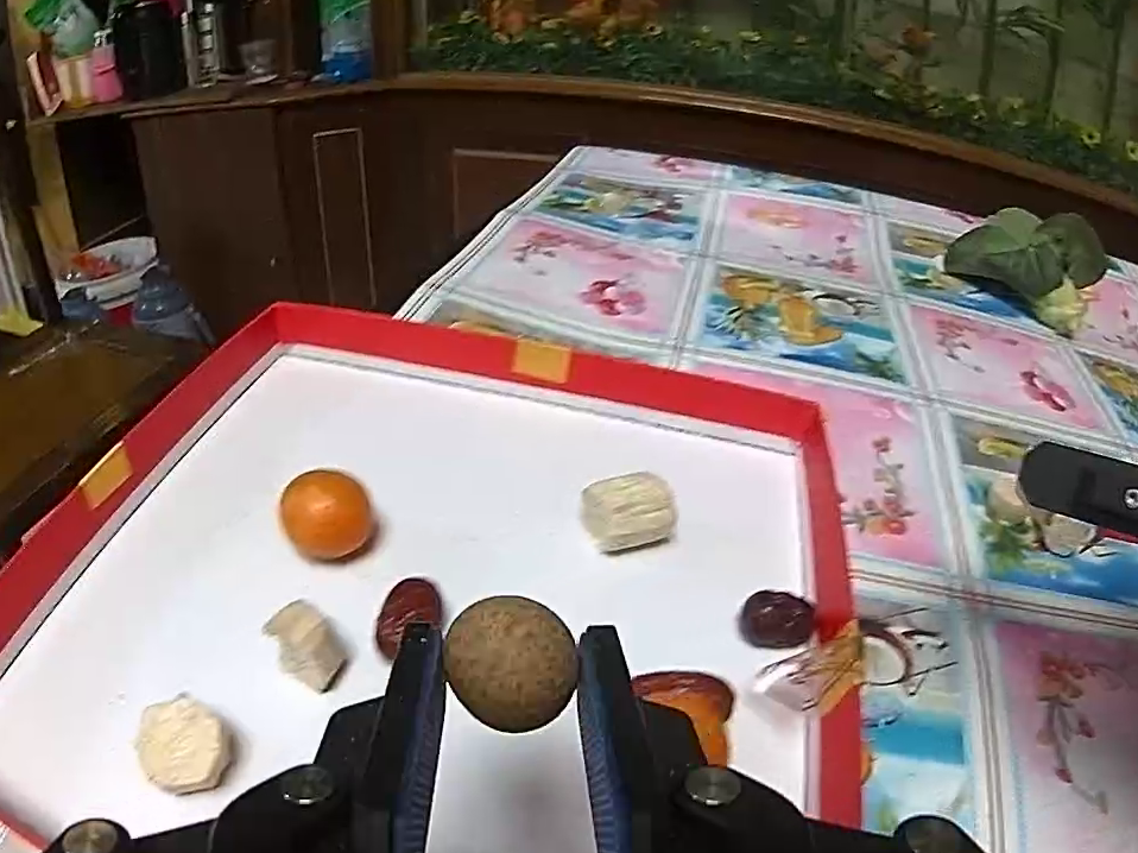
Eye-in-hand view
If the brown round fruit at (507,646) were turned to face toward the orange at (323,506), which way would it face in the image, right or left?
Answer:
left
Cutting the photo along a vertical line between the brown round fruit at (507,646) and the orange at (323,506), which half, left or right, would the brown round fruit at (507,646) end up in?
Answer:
right
